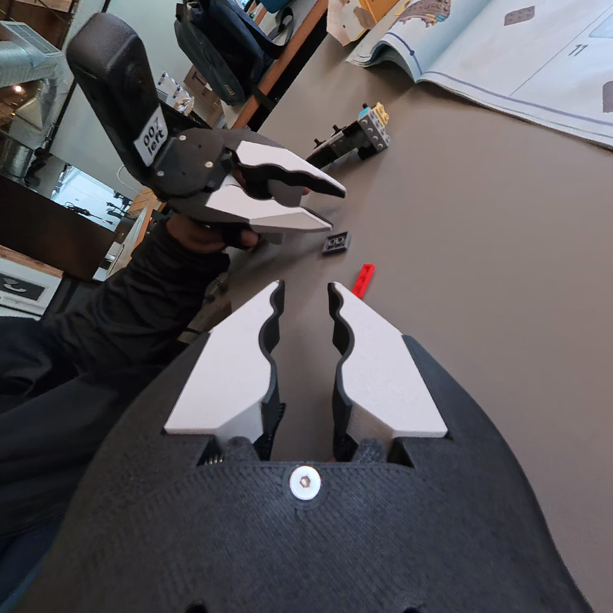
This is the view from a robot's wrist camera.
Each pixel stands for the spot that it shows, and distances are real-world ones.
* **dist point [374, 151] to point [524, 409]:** 21.6 centimetres
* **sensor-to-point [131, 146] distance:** 19.1 centimetres
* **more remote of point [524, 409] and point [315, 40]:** point [315, 40]
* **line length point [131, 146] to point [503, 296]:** 26.0 centimetres
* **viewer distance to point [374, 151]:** 22.3 centimetres
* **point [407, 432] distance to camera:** 6.4 centimetres
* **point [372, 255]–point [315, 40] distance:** 100.5 centimetres
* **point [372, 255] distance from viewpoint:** 18.3 centimetres
